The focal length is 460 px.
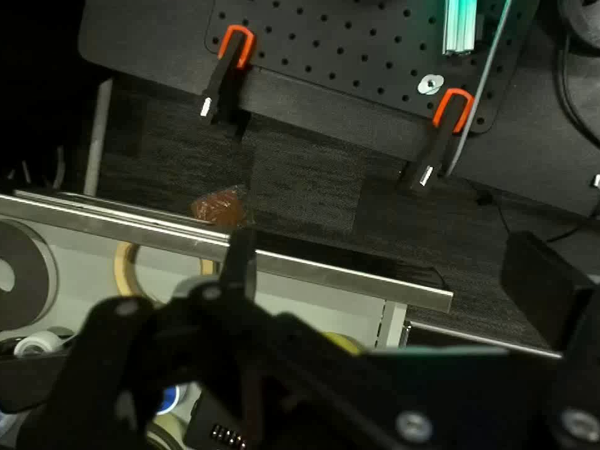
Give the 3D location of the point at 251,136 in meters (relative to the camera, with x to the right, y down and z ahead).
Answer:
(-0.140, -0.255, 1.324)

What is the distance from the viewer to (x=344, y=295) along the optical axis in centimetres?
44.3

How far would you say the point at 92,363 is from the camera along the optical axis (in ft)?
0.287

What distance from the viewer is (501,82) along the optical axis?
0.438m

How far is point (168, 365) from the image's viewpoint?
0.370ft

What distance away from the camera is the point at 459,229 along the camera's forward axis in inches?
48.43

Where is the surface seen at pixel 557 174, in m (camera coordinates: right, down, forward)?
(0.251, -0.050, 0.447)

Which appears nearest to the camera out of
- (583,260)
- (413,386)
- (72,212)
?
(413,386)

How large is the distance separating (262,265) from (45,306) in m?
0.256

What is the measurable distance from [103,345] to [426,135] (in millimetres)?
431

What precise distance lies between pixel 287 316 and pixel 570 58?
463 mm

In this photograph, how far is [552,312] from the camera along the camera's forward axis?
132 mm

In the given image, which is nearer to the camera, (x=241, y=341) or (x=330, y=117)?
(x=241, y=341)

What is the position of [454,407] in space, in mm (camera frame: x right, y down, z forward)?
(27, 32, 79)

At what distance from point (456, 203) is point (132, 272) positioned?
0.970m

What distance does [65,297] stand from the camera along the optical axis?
18.96 inches

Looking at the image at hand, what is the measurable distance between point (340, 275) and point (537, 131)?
0.815 ft

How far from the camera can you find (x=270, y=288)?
0.453 metres

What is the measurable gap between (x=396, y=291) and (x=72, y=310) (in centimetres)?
34.0

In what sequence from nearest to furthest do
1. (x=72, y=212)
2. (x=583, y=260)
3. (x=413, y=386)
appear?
(x=413, y=386) < (x=72, y=212) < (x=583, y=260)

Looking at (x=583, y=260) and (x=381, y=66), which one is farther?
(x=583, y=260)

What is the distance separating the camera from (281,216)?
52.07 inches
